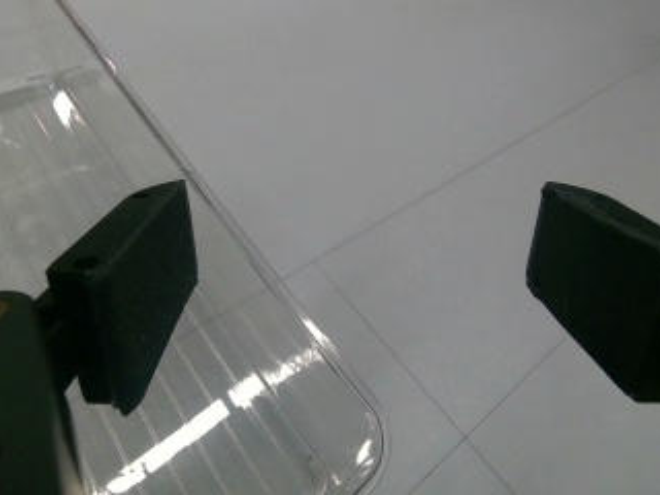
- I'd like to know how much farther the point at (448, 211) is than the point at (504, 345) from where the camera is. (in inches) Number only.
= 1.6
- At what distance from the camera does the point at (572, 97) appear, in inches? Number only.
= 11.8
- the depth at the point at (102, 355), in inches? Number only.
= 2.9
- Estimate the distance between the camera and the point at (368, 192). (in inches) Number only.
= 8.8
